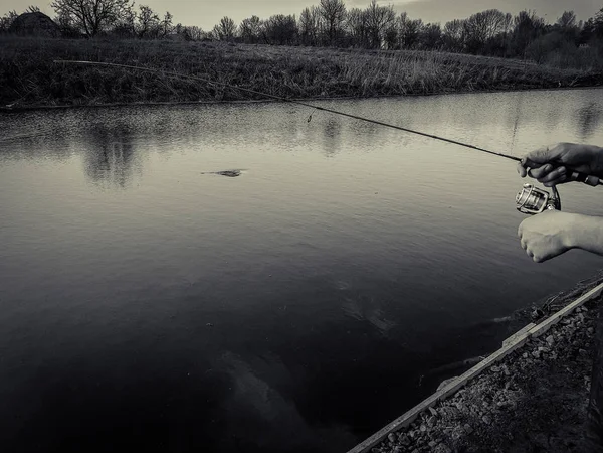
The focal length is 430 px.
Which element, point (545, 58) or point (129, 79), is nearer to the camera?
point (129, 79)

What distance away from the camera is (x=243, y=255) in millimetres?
5430

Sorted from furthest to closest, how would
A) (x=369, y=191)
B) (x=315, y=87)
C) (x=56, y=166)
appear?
(x=315, y=87) > (x=56, y=166) > (x=369, y=191)

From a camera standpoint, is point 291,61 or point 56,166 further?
point 291,61

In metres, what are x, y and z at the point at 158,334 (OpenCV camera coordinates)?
(-1.31, 0.99, 3.98)

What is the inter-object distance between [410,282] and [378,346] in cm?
123

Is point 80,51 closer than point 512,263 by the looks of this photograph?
No

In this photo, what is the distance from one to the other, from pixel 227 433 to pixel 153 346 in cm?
121

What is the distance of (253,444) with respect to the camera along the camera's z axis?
2.93 metres

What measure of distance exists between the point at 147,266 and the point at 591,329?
4.42 m

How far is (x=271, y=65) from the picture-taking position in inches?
991

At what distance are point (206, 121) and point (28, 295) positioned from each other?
11.5 meters

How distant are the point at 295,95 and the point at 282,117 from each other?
7.41 m

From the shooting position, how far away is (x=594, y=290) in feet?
12.7

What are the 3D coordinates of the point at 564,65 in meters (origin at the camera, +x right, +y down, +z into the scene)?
(25.54, -15.58, 42.25)

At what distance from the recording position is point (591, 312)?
143 inches

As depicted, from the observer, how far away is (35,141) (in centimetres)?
1153

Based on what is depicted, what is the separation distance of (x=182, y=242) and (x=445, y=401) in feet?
13.2

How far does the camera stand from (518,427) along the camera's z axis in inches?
100

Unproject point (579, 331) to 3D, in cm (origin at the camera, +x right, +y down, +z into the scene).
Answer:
(215, 81, 337)

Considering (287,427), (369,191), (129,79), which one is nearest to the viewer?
(287,427)

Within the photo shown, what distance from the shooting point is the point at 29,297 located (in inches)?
176

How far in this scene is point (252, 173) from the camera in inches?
351
